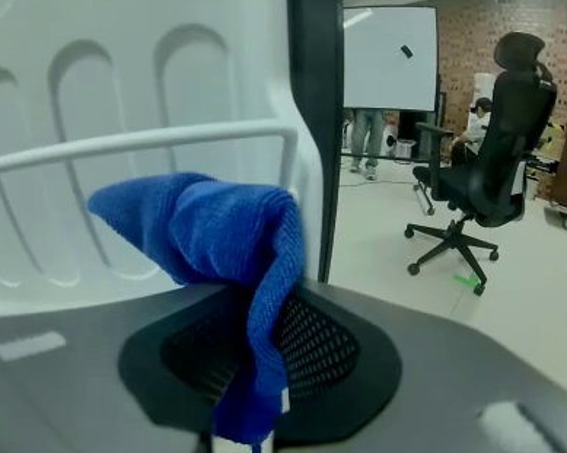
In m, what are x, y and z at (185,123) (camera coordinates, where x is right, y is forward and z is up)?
(-0.053, 0.103, 0.054)

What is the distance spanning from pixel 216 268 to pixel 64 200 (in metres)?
0.11

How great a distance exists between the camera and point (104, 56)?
68mm

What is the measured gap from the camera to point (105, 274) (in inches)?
5.31

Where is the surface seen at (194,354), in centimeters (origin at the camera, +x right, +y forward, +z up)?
(-3.1, 7.7, -4.9)

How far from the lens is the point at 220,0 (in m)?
0.07

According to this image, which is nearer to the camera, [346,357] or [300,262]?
[346,357]

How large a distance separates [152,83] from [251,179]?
7.9 centimetres

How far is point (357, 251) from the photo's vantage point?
1.48 meters

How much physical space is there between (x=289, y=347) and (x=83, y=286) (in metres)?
0.15

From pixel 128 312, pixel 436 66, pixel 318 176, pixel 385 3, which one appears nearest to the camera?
pixel 128 312

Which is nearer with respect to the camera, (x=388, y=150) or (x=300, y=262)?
(x=300, y=262)

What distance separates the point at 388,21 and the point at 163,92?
2.12m

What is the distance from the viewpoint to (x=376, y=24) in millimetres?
1240

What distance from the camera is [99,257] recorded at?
12.7cm

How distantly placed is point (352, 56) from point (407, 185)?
144.6 cm

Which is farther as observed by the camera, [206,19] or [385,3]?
[385,3]

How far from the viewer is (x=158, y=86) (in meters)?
0.09

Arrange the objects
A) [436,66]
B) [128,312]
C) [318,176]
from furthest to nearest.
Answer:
1. [436,66]
2. [318,176]
3. [128,312]

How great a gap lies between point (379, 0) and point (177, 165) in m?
4.32

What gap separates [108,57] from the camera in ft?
0.23

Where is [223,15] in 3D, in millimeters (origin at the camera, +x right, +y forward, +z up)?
(-31, 78, 108)

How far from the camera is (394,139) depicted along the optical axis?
287.3 centimetres
